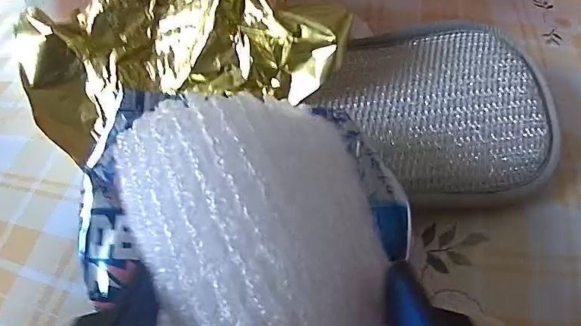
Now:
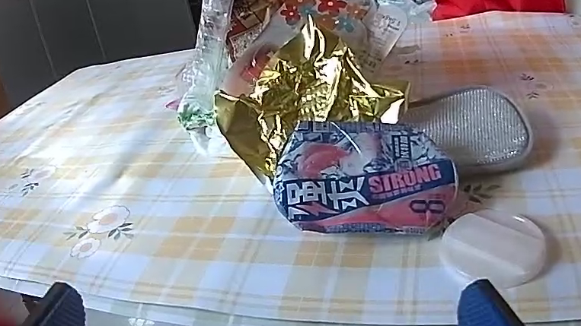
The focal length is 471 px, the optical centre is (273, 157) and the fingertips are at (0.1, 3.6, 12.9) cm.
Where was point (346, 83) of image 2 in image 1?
[232, 3]
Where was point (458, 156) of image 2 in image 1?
[423, 171]
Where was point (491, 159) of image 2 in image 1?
[483, 178]
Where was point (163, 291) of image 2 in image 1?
out of view
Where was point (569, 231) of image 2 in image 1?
out of view
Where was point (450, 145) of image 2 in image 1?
[414, 144]
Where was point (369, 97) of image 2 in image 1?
[272, 36]
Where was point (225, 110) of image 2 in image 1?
[35, 45]
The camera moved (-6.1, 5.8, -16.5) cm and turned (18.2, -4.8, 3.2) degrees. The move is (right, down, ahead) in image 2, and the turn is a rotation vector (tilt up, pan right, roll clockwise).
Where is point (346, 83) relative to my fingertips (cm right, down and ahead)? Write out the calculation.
Same point in image 1: (232, 3)
Lens distortion: small
Corrected for the turn = (232, 3) rotated by (-18.2, 4.8, -3.2) degrees = (269, 159)
Parallax in x = 269 − 346 = -77 px
Pixels from centre = 269 − 273 = -4 px
Depth = (focal length × move right − pixels from centre × move ahead) / parallax = (471 × (-6.1) − (-4) × (-16.5)) / (-77) = (-2873.1 − 66) / (-77) = -2939.1 / (-77) = 38.2 cm
Right of the camera = (x − centre x) × depth / focal length = (346 − 273) × 38.2 / 471 = 5.9 cm
Down from the camera = (y − centre y) × depth / focal length = (83 − 157) × 38.2 / 471 = -6.0 cm
Offset = (right, down, depth) − fingertips = (5.9, -6.0, 38.2) − (0.1, 3.6, 12.9) = (5.8, -9.6, 25.3) cm
Between the fingers? no
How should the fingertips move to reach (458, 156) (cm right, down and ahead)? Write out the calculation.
Same point in image 1: (423, 171)
Lens distortion: small
Corrected for the turn = (423, 171) rotated by (-18.2, 4.8, -3.2) degrees = (484, 320)
Parallax in y = 320 − 156 = 164 px
Pixels from centre = 320 − 157 = 163 px
Depth = (focal length × move down − pixels from centre × move ahead) / parallax = (471 × 5.8 − 163 × (-16.5)) / 164 = (2731.8 − (-2689.5)) / 164 = 5421.3 / 164 = 33.1 cm
Right of the camera ≈ 13.7 cm
Down from the camera ≈ -0.1 cm
Offset = (right, down, depth) − fingertips = (13.7, -0.1, 33.1) − (0.1, 3.6, 12.9) = (13.6, -3.7, 20.2) cm
Between the fingers? no
